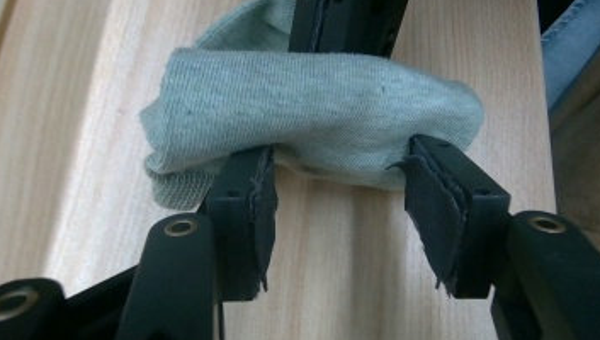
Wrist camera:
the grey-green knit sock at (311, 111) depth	8.6 centimetres
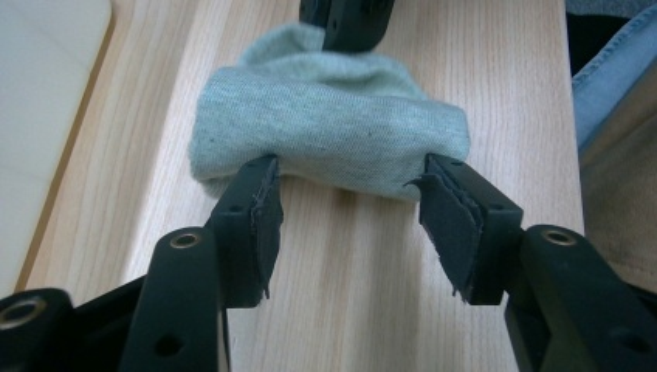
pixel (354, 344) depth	12.1 centimetres
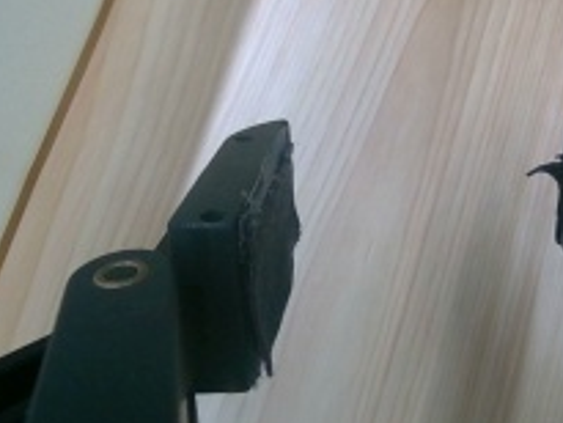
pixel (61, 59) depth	17.1 centimetres
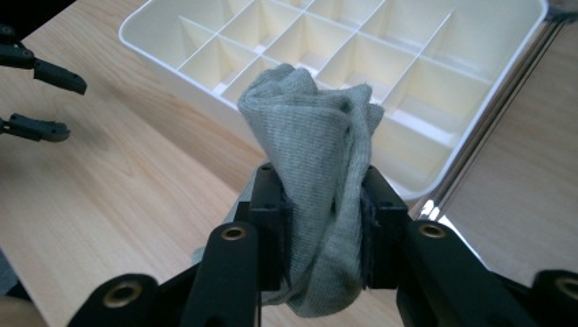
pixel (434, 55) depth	28.2 centimetres
